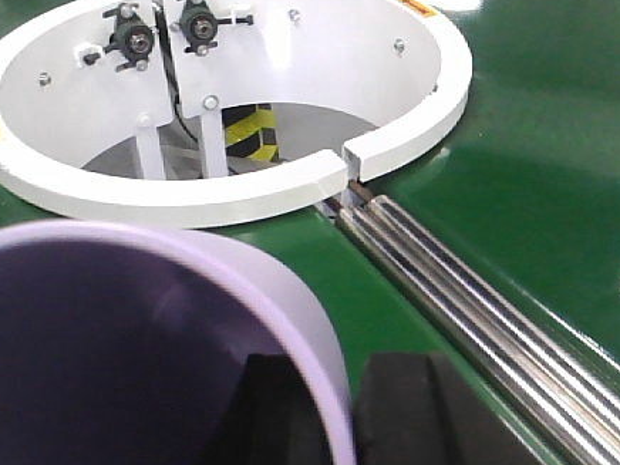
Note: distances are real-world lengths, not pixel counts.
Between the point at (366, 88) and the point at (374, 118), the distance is 0.051 metres.
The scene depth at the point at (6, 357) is 0.139 metres.
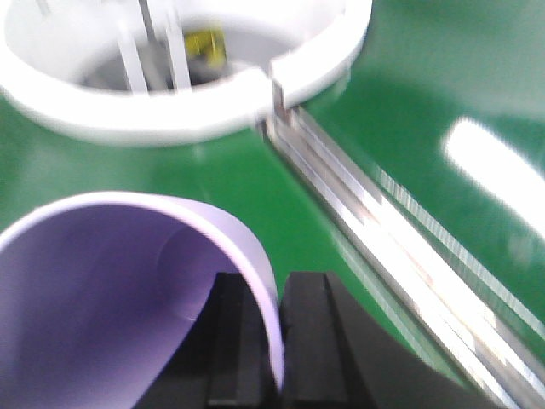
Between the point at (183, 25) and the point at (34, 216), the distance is 1.017 metres.
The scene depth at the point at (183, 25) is 1.022 metres.
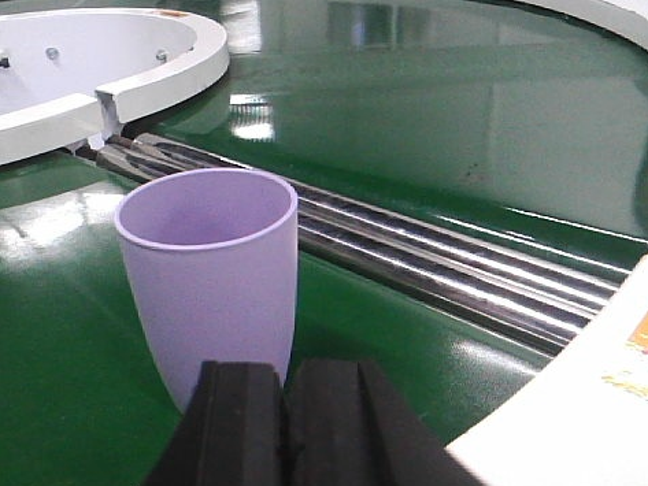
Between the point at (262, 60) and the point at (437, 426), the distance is 0.662 metres.
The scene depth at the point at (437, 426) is 0.307 metres.
